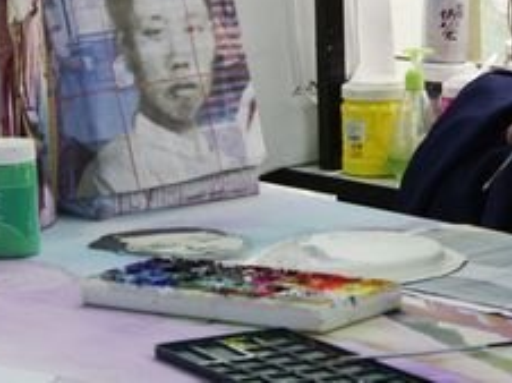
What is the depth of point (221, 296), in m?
2.457
